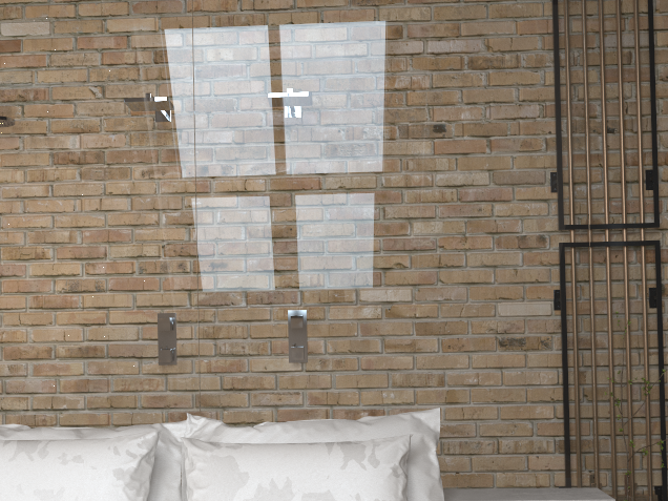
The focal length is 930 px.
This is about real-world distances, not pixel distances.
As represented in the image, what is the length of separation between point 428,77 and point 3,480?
2.00 meters

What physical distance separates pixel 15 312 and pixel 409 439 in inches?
59.8

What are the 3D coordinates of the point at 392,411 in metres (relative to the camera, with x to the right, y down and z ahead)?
(0.21, 0.58, 3.34)

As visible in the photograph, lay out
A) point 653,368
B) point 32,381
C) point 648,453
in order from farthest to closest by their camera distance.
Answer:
point 653,368, point 648,453, point 32,381

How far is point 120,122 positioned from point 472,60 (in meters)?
1.30

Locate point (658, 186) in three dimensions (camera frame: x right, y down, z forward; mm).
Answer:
(1476, -289, 4386)

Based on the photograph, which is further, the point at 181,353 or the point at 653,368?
the point at 653,368

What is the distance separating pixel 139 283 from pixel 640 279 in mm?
2331

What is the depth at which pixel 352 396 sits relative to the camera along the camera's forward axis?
11.0 feet

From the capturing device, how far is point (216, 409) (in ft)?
11.0

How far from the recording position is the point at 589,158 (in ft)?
14.4

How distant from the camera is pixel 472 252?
11.1 ft

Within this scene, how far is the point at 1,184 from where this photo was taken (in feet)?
11.1

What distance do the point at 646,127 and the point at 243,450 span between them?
260 cm

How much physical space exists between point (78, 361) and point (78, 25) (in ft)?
4.07

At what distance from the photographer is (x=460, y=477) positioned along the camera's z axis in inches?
131

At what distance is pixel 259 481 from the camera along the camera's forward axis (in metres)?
2.76

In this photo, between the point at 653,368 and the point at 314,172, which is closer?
the point at 314,172

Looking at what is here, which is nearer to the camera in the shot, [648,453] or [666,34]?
[648,453]

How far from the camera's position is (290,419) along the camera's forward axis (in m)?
3.34

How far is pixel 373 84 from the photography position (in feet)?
11.2

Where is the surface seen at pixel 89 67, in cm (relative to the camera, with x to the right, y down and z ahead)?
(-90, -67, 342)

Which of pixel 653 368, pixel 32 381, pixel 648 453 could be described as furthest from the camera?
pixel 653 368
